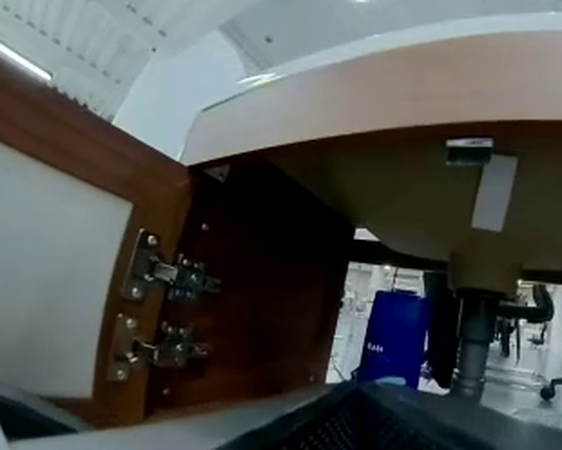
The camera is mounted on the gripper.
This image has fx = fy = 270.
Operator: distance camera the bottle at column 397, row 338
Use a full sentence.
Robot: Seen from the camera, the bottle at column 397, row 338 lies at a depth of 19.9 cm.
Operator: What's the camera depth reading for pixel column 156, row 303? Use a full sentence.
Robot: Along the camera's viewing axis, pixel column 156, row 303 is 26.0 cm out.
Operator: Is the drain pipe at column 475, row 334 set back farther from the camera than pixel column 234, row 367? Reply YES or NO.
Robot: NO.
